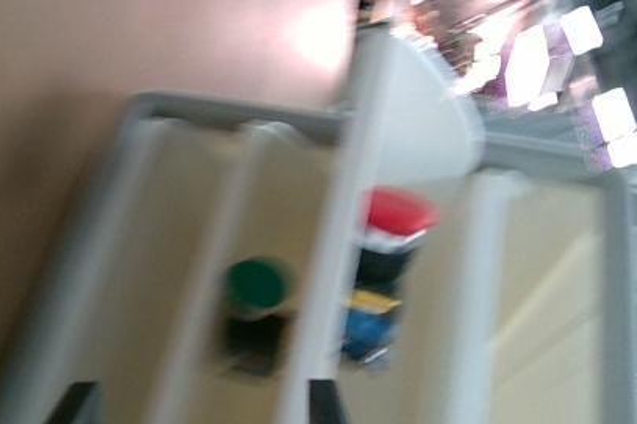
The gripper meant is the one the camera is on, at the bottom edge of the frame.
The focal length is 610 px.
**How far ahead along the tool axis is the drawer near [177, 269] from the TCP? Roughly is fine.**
approximately 24 centimeters

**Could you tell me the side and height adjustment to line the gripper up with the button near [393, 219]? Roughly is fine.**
right 8 centimeters; up 3 centimeters

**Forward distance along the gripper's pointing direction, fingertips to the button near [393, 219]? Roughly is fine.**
approximately 13 centimeters

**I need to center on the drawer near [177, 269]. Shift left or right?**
left

